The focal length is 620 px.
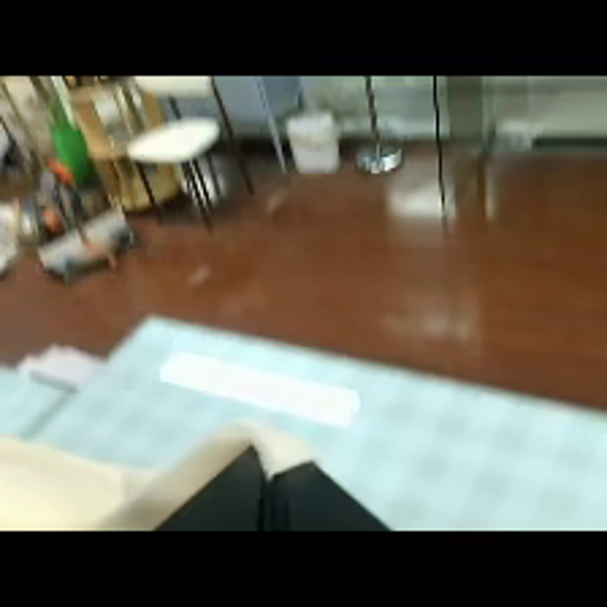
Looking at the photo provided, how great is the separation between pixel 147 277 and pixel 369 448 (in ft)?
5.622

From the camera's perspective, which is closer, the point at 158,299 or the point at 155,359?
the point at 155,359

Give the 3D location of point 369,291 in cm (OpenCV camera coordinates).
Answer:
(34.0, -14.8, 197.6)

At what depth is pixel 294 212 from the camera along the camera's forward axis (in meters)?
2.427

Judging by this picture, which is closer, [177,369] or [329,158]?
[177,369]

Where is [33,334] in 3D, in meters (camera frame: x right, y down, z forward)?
(-0.846, -0.011, 2.296)

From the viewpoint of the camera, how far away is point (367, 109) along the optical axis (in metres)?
2.585

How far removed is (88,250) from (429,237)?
1.383 metres

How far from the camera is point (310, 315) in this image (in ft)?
6.452

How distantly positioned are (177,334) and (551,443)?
611mm

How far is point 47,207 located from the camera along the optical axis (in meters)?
2.756

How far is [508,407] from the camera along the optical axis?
80.8cm

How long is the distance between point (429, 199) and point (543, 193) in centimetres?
37.5

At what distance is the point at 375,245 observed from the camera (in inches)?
84.42

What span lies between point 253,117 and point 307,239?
2.172ft

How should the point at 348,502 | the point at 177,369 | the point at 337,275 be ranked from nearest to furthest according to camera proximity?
the point at 348,502, the point at 177,369, the point at 337,275

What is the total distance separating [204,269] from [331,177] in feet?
2.256

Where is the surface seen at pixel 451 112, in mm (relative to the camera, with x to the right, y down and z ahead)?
(695, -833, 2300)

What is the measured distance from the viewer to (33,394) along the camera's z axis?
1066mm

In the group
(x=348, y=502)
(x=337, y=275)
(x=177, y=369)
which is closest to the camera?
(x=348, y=502)

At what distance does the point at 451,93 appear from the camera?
224.8cm

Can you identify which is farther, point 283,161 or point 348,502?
point 283,161

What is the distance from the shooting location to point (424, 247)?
2.061 meters
